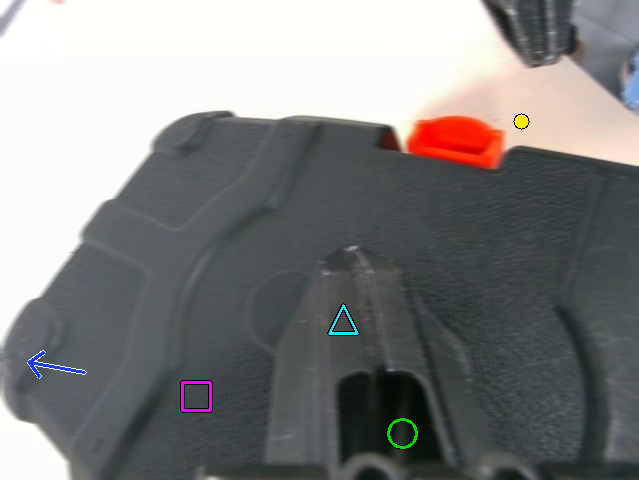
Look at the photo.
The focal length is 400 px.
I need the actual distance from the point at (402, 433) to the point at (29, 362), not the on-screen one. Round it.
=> 14cm
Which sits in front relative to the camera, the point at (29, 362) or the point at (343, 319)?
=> The point at (343, 319)
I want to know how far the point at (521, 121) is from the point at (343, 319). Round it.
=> 16cm
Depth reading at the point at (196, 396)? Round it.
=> 10cm
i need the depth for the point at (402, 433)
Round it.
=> 6cm
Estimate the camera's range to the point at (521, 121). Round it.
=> 18cm
